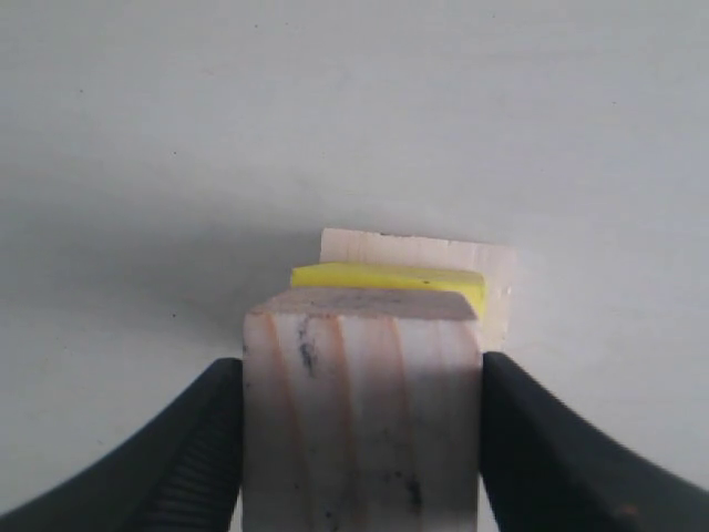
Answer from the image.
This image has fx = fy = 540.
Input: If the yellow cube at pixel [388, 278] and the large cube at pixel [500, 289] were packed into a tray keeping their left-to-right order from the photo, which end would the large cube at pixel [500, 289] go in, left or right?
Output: right
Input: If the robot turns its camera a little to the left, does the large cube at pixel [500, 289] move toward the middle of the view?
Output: no
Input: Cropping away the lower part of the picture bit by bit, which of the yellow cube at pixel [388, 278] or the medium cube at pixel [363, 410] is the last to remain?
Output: the yellow cube
